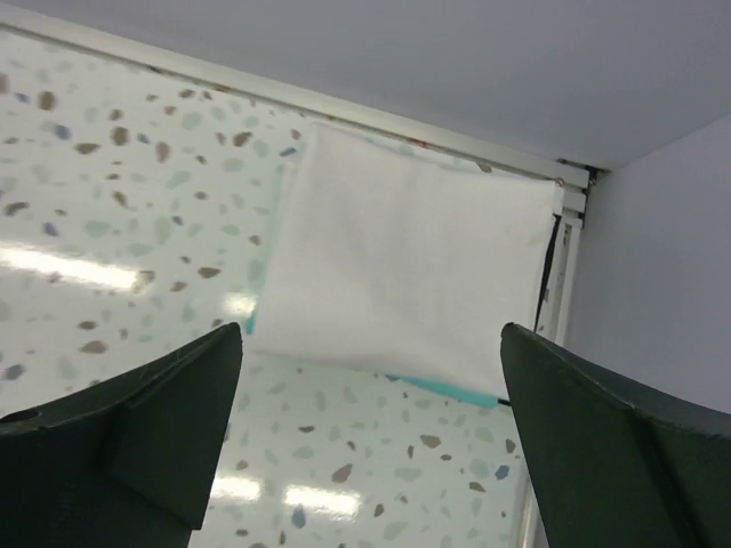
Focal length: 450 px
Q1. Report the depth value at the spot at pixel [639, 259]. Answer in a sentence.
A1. The range from the camera to the spot at pixel [639, 259] is 43.8 cm.

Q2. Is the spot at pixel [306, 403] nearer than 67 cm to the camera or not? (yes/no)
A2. Yes

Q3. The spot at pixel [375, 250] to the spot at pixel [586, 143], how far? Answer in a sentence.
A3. The spot at pixel [375, 250] and the spot at pixel [586, 143] sit about 26.4 cm from each other.

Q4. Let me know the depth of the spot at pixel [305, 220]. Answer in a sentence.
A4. Measured from the camera, the spot at pixel [305, 220] is 37.4 cm away.

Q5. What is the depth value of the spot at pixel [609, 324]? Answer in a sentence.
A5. From the lens, the spot at pixel [609, 324] is about 45.8 cm away.

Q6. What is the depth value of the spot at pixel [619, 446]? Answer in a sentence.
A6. Seen from the camera, the spot at pixel [619, 446] lies at a depth of 7.8 cm.

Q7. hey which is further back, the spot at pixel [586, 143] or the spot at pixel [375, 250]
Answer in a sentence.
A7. Of the two, the spot at pixel [586, 143] and the spot at pixel [375, 250], the farther is the spot at pixel [586, 143].

